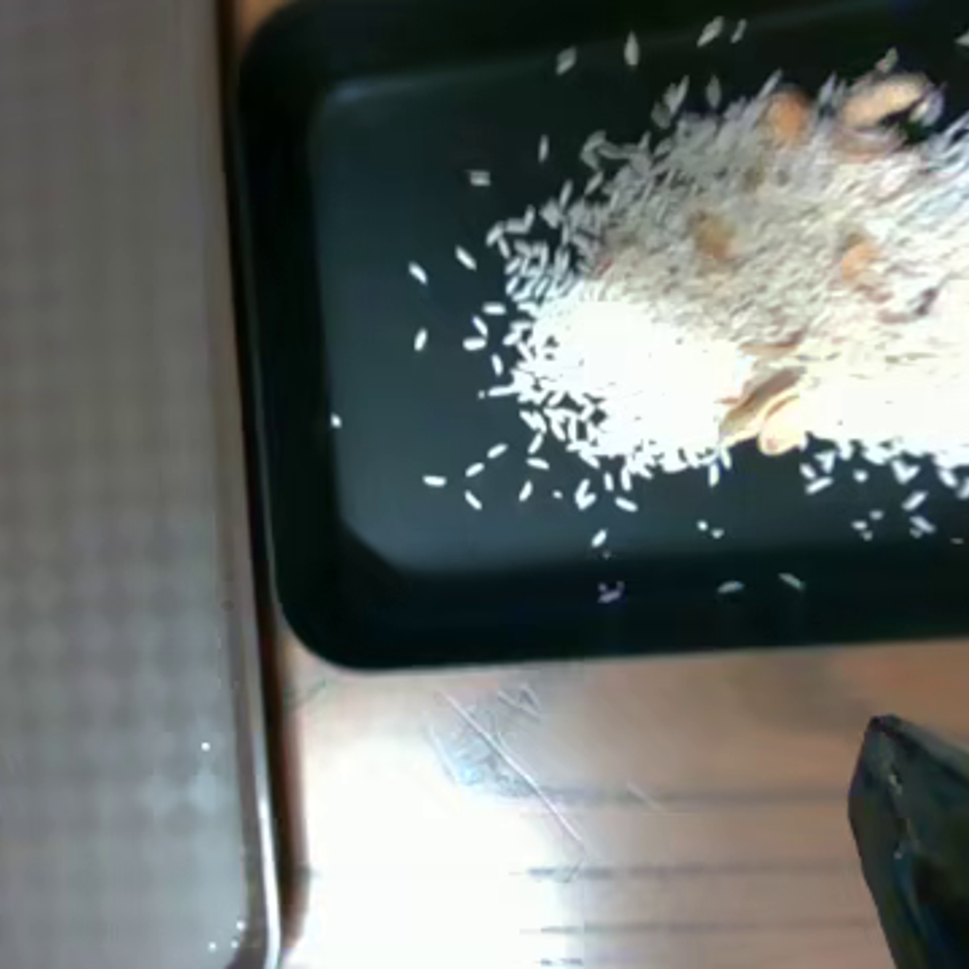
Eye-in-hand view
distance gripper fingertips→the black tray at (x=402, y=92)? Reply in plain English.
Distance from the claw tips to the black tray is estimated at 233 mm.
